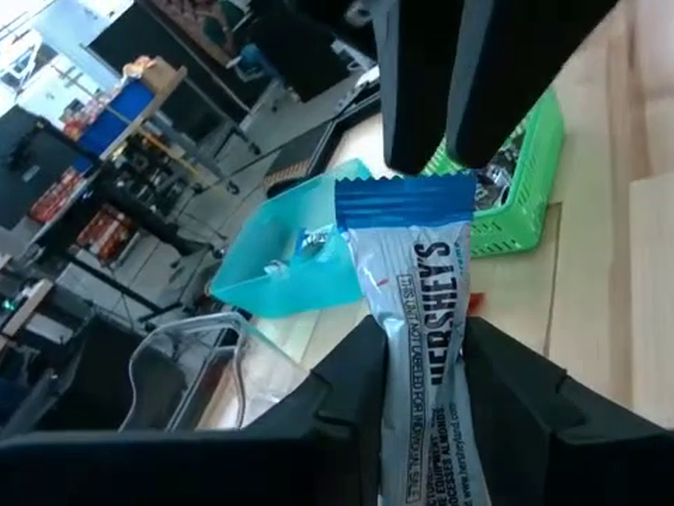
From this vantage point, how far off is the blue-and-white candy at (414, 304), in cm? It's roughly 9.2 centimetres from the lens.
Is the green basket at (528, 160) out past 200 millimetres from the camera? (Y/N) Y.
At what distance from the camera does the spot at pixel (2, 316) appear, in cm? 272.2 centimetres, roughly.
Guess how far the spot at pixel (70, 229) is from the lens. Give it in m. Close to 3.396 metres.
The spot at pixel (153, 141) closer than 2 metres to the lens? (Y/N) N.
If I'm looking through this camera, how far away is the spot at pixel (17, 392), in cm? Around 273.2 centimetres.
